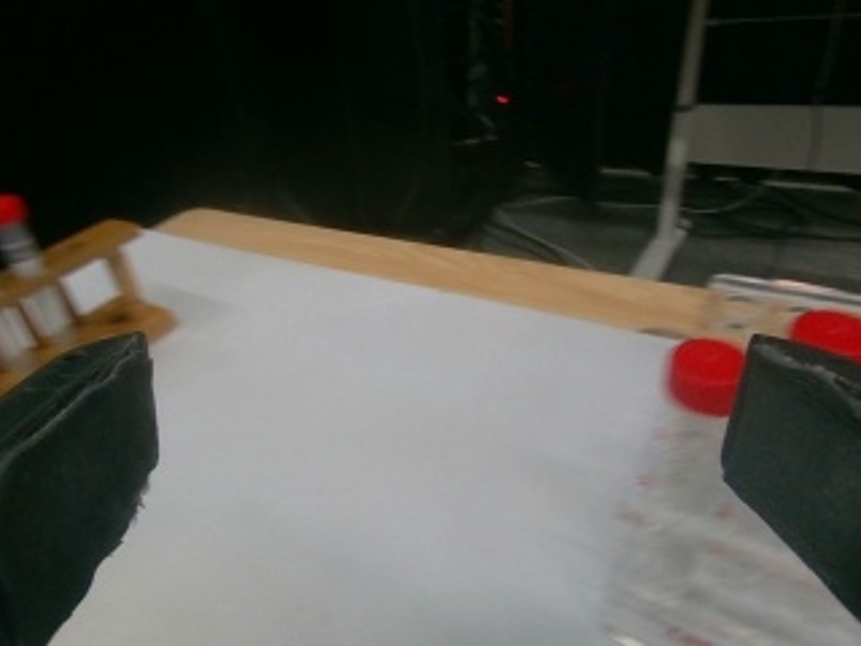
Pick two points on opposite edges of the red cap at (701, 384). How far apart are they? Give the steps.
True size ≈ 2.0 cm
Endpoints: (695, 411), (712, 340)
Size in pixels = √((712 - 695)² + (411 - 340)²) = 73 px
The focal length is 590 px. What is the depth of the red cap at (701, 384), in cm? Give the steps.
Distance from the camera = focal length × true size / size in pixels = 590 × 2.0 / 73 = 16.2 cm
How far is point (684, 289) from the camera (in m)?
0.431
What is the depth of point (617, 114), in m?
1.961
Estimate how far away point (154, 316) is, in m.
0.438
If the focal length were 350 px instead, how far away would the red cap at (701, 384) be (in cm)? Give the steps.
Distance from the camera = focal length × true size / size in pixels = 350 × 2.0 / 73 = 9.6 cm
